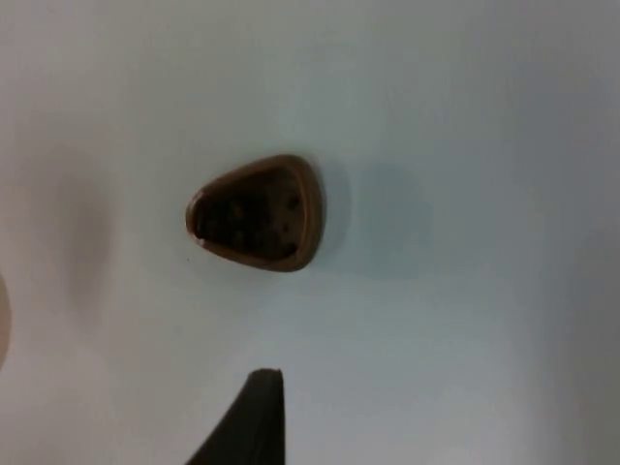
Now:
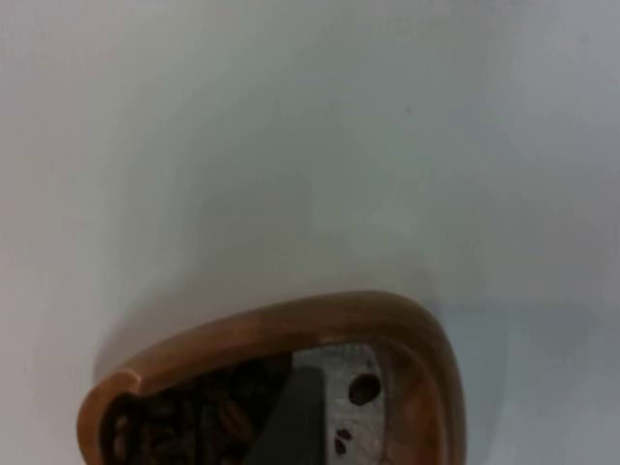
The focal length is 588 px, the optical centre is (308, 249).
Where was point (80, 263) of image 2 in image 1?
[189, 167]
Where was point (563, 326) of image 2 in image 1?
[371, 170]
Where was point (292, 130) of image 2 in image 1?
[261, 107]
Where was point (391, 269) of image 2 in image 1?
[302, 155]
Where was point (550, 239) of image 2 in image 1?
[362, 134]
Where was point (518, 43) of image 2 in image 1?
[342, 61]
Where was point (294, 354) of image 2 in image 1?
[262, 187]
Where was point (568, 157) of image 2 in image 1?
[366, 101]
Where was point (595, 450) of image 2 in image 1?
[391, 222]
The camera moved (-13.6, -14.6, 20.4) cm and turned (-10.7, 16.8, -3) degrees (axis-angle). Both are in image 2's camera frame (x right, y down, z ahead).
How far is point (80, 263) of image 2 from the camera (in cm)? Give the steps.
Same point in image 1: (189, 167)
Lens distortion: small
With the camera's turn undone = (189, 167) rotated by (10.7, -16.8, 3) degrees = (-11, 21)
Disparity in y = 21 - 263 = -242 px
Pixels from centre = 21 - 249 = -228 px
Depth = (focal length · move down - pixels from centre · move ahead) / disparity = (588 · (-14.6) - (-228) · 20.4) / (-242) = (-8584.8 - (-4651.2)) / (-242) = -3933.6 / (-242) = 16.3 cm
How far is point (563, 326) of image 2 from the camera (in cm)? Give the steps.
Same point in image 1: (371, 170)
Lens distortion: small
With the camera's turn undone = (371, 170) rotated by (10.7, -16.8, 3) degrees = (203, 51)
Disparity in x = 203 - 563 = -360 px
Pixels from centre = 203 - 308 = -105 px
Depth = (focal length · move right - pixels from centre · move ahead) / disparity = (588 · (-13.6) - (-105) · 20.4) / (-360) = (-7996.8 - (-2142)) / (-360) = -5854.8 / (-360) = 16.3 cm
